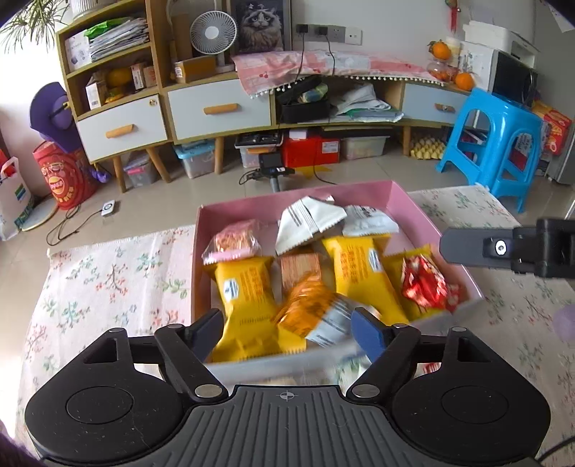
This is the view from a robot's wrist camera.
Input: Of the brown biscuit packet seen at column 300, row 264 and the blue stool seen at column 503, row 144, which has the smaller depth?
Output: brown biscuit packet
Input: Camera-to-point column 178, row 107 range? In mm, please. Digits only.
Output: 806
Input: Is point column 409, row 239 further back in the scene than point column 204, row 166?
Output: no
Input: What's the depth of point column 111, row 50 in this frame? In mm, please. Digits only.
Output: 569
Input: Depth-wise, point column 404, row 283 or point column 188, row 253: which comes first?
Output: point column 404, row 283
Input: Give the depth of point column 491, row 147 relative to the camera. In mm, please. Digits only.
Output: 750
